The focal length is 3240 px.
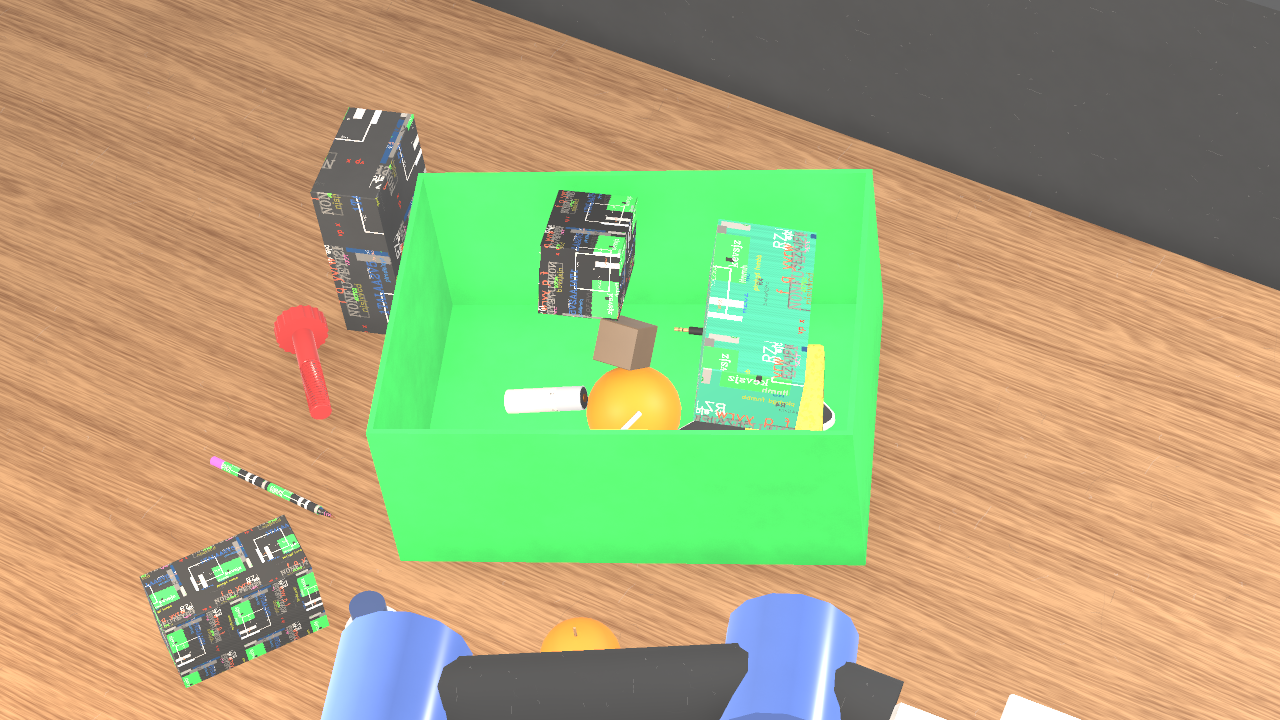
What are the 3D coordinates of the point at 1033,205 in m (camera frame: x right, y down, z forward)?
(0.362, -0.142, 2.975)

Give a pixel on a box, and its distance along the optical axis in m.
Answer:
[235, 600], 2.668 m

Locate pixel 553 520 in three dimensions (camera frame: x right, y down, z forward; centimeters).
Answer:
(-7.3, 13.5, 271.7)

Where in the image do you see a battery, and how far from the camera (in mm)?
(546,399), 2782 mm

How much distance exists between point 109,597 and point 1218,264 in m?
1.023

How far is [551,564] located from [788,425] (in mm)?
238

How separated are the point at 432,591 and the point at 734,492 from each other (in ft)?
0.931

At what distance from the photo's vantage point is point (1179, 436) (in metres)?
2.775

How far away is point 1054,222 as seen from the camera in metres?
2.958

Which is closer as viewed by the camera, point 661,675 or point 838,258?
point 661,675

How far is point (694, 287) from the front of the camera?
292.0 cm

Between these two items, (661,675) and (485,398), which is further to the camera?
(485,398)

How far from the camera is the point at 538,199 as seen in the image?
285.3 centimetres

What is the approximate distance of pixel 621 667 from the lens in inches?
81.62

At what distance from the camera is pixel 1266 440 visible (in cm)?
276.1

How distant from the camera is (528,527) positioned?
2727mm

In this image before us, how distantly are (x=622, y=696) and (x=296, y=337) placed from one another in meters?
0.942

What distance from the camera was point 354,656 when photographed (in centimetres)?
206.2

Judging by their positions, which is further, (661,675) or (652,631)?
(652,631)
